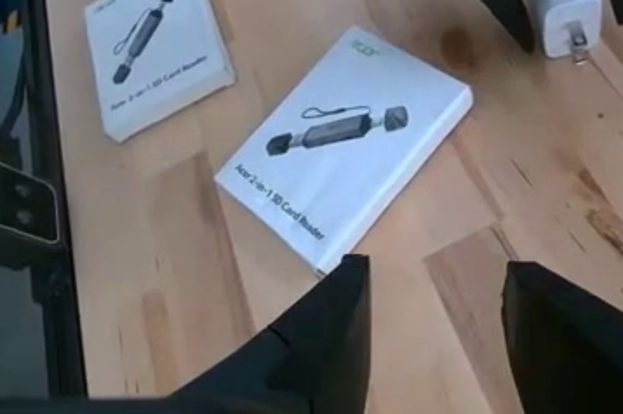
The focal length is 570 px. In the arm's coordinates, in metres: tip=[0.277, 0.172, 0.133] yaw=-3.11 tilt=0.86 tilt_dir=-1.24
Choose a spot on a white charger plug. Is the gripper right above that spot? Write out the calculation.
White charger plug: at (566, 0)
Spot straight below the gripper: (532, 371)
Gap right in the picture ≈ 0.036 m
Gap up in the picture ≈ 0.152 m
Picture right, in the arm's axes = (cos(yaw), sin(yaw)) = (cos(-3.11), sin(-3.11)) = (-1.000, -0.032)
Picture up, in the arm's axes = (-sin(yaw), cos(yaw)) = (0.032, -1.000)
Move = gap right × picture right + gap up × picture up = 0.036 × (-1.000, -0.032) + 0.152 × (0.032, -1.000) = (-0.031, -0.153) m
New position = tip + move = (0.277, 0.172) + (-0.031, -0.153) = (0.246, 0.019) m
Length of the move = √((-0.031)² + (-0.153)²) = 0.156 m
Lined up (within 0.02 m)? 0.156 ≥ 0.02, so no
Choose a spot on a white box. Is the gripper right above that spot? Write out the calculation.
White box: at (362, 122)
Spot straight below the gripper: (532, 371)
Gap right in the picture ≈ -0.070 m
Gap up in the picture ≈ 0.121 m
Picture right, in the arm's axes = (cos(yaw), sin(yaw)) = (cos(-3.11), sin(-3.11)) = (-1.000, -0.032)
Picture up, in the arm's axes = (-sin(yaw), cos(yaw)) = (0.032, -1.000)
Move = gap right × picture right + gap up × picture up = -0.070 × (-1.000, -0.032) + 0.121 × (0.032, -1.000) = (0.074, -0.119) m
New position = tip + move = (0.277, 0.172) + (0.074, -0.119) = (0.351, 0.053) m
Length of the move = √(0.074² + (-0.119)²) = 0.140 m
Lined up (within 0.02 m)? 0.140 ≥ 0.02, so no
